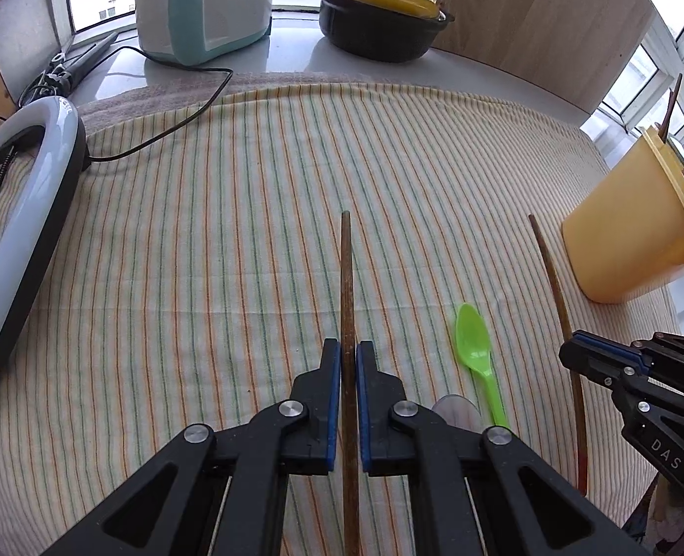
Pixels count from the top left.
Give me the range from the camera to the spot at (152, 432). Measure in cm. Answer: Around 11.4 centimetres
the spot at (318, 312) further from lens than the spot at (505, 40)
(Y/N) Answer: N
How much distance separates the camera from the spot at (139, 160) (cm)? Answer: Around 17.2 centimetres
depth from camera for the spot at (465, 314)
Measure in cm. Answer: Around 16.7 centimetres
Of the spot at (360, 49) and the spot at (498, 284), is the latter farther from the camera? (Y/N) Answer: N
